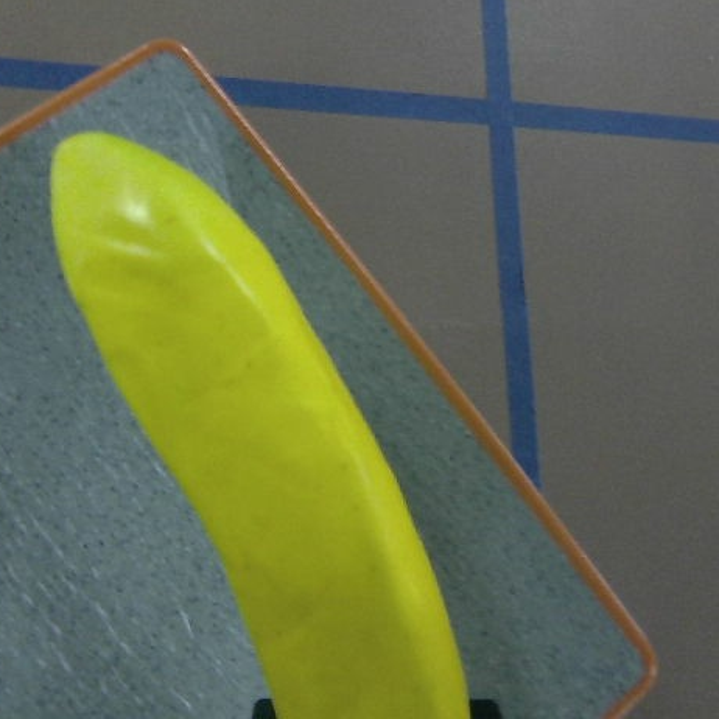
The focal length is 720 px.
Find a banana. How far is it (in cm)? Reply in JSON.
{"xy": [220, 364], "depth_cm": 15.6}
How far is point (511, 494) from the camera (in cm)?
19.5
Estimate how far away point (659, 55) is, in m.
0.30
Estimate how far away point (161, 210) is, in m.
0.16
